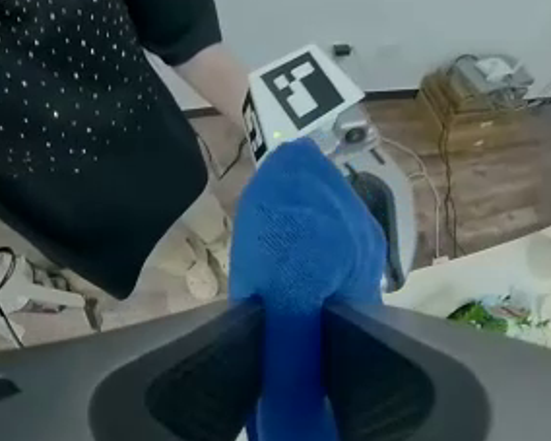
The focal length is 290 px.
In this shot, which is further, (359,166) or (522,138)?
(522,138)

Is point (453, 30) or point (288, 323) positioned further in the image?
point (453, 30)

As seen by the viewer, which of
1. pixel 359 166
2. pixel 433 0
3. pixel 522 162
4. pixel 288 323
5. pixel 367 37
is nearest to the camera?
pixel 288 323

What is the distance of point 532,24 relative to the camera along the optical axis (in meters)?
1.00

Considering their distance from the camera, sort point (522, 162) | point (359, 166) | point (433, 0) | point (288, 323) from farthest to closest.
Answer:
point (522, 162), point (433, 0), point (359, 166), point (288, 323)

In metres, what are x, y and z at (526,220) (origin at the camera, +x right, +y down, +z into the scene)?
(1.432, 0.061, 1.384)

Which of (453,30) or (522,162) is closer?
(453,30)

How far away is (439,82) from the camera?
1.38 m

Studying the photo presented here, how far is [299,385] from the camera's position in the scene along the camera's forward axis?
0.337 ft

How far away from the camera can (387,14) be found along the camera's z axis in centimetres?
107.5

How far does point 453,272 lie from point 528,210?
1.44 metres

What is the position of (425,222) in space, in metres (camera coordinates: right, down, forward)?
(0.756, 0.029, 1.397)

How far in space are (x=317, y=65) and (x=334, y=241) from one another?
0.18 metres

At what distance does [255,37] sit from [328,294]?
1.41 m

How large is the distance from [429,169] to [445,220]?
0.968 feet

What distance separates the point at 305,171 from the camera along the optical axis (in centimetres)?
10.1

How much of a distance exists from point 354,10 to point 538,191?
154.6 centimetres

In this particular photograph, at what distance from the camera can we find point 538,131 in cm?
156.6

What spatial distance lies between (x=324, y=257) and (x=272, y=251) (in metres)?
0.02

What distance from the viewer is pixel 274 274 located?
0.10 m

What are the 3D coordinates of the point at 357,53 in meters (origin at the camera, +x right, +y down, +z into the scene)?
(0.418, -0.834, 1.294)

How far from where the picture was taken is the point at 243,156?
1.53 m

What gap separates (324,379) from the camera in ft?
0.34
